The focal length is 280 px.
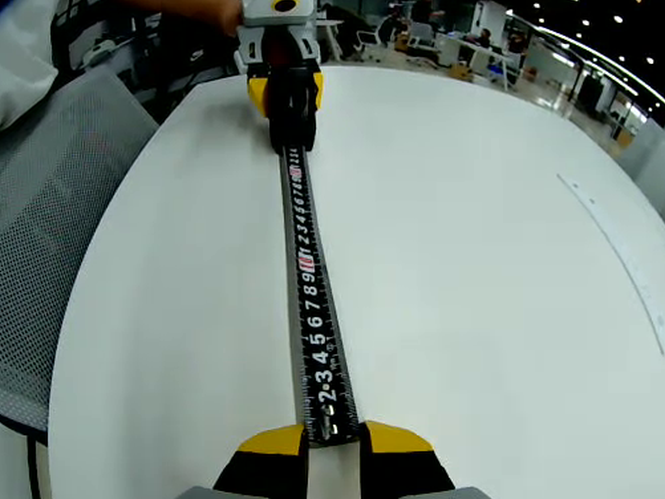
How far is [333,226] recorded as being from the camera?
20.3 cm

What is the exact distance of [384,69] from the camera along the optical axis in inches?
23.26

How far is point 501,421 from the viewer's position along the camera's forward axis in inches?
4.37

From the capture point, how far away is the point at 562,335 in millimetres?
141

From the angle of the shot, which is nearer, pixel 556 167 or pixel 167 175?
pixel 167 175

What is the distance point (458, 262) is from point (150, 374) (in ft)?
0.681

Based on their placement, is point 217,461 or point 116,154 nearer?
point 217,461

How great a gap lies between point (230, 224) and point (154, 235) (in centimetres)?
6.6

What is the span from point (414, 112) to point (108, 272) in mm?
434

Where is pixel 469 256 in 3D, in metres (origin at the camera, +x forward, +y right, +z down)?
(0.182, 0.096, 0.003)

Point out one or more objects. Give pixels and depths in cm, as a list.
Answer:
- case (294, 94): 24.9 cm
- blade (308, 323): 14.4 cm

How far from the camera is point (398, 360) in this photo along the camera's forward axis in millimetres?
136

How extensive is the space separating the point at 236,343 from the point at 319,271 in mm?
65

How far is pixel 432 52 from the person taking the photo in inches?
139.95

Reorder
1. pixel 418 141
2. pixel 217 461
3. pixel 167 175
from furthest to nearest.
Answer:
pixel 418 141, pixel 167 175, pixel 217 461

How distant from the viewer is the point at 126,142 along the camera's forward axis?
303mm

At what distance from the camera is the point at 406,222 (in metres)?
0.206

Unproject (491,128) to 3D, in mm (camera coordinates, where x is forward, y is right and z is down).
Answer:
(382, 260, -210)
